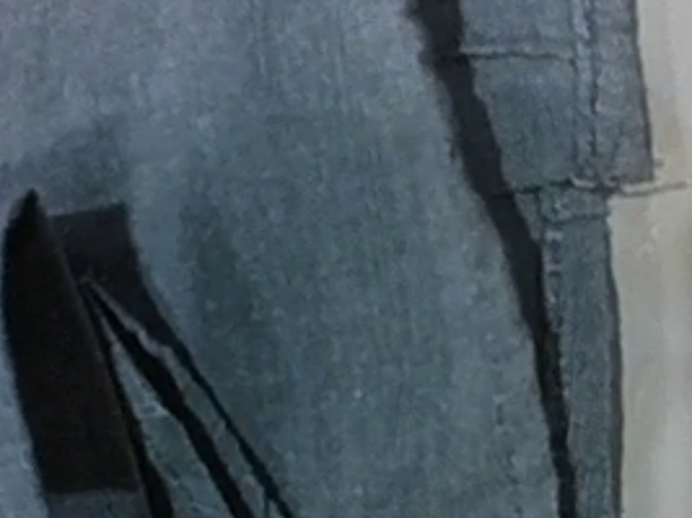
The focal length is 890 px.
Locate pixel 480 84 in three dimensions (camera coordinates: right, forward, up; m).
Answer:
(0.014, 0.093, 0.019)

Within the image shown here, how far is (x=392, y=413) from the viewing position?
97 millimetres

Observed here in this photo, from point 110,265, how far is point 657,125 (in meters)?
0.068

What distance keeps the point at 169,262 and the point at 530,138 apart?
0.150 feet

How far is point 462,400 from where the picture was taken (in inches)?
3.67

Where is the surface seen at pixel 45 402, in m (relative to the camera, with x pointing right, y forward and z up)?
(-0.034, 0.094, -0.015)

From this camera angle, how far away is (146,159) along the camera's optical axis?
10.8 centimetres

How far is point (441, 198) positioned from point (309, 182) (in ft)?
0.051

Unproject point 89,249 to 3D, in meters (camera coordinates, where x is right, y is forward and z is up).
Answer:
(-0.033, 0.111, 0.002)

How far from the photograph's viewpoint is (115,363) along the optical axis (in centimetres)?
10.4

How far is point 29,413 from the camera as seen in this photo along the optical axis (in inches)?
3.58

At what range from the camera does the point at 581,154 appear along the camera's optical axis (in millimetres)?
89

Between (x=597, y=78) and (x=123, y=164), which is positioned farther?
(x=123, y=164)

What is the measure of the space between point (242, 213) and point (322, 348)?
1.8 cm

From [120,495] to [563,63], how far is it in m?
0.071

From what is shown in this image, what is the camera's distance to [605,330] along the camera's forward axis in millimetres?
89

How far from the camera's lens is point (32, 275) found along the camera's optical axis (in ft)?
0.313

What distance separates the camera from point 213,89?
0.342 feet

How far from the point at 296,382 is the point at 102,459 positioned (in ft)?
0.082
